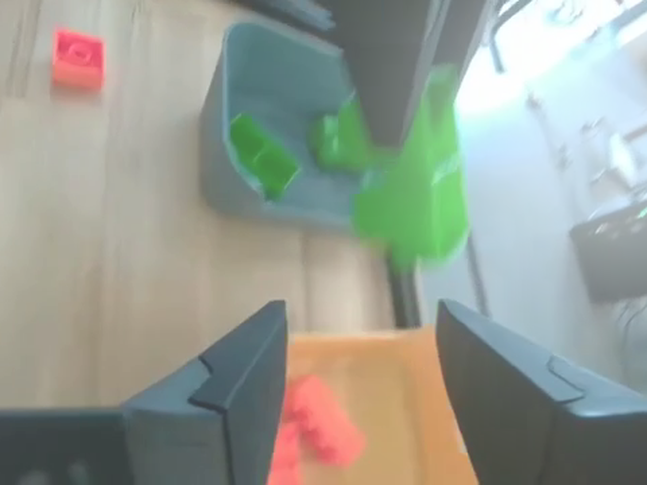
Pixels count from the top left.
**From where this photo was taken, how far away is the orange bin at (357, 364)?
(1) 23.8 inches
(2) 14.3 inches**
(2) 14.3 inches

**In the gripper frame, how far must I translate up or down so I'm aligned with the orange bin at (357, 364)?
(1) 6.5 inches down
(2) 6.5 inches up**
(1) 6.5 inches down

